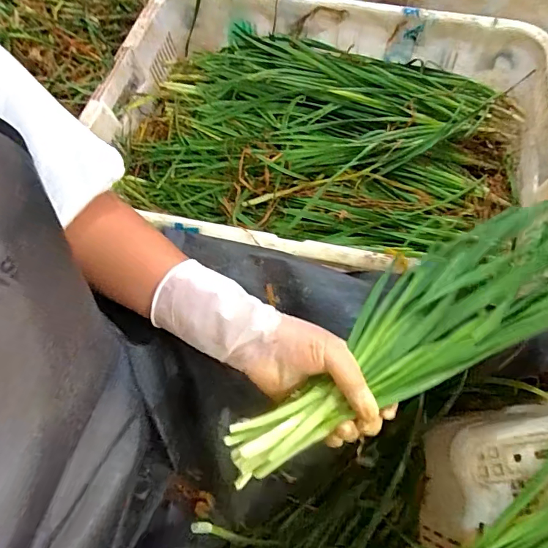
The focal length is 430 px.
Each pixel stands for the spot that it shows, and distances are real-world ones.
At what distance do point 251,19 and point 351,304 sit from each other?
1.799 ft

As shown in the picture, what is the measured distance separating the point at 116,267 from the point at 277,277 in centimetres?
15.5

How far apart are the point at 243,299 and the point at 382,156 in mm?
366

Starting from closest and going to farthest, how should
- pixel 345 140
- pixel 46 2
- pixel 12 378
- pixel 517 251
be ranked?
1. pixel 12 378
2. pixel 517 251
3. pixel 345 140
4. pixel 46 2

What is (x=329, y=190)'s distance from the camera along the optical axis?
62.4 centimetres

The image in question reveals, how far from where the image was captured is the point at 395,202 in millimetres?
619

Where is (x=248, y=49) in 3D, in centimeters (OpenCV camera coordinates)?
(-4.3, -38.5, 70.4)

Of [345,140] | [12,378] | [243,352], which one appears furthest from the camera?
[345,140]

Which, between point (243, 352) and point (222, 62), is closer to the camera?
point (243, 352)

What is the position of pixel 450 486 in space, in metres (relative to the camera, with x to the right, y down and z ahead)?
(0.209, 0.246, 0.522)

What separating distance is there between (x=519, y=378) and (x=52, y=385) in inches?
24.98

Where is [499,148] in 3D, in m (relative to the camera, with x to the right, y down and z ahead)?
(0.360, -0.199, 0.638)

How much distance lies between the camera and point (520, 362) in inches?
25.20

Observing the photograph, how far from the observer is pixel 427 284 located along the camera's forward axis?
40.8 cm

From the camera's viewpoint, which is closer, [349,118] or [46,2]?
[349,118]

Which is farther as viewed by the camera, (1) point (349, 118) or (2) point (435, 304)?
(1) point (349, 118)

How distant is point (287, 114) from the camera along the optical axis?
637mm

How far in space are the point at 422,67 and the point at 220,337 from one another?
58.0 centimetres

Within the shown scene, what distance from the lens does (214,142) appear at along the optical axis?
64.0cm

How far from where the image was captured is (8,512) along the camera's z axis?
0.25 m

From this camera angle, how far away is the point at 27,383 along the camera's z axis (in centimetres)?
25.4

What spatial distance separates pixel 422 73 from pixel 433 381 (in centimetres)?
54.1

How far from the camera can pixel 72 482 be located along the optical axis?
327mm
